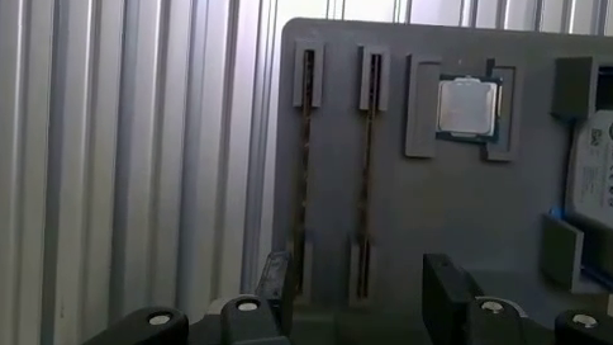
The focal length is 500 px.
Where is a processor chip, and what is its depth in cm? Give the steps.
Pixel: (469, 99)
Edges: (466, 138), (470, 77)
Span in the image = sqrt((470 - 466)**2 + (138 - 77)**2) = 61 px
Physical span ~ 3.4 cm
Depth = focal length * physical span / span in the image = 500 * 3.4 / 61 = 27.9 cm
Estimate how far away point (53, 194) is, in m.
0.293
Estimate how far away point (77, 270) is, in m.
0.295
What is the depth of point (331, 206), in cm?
29.1
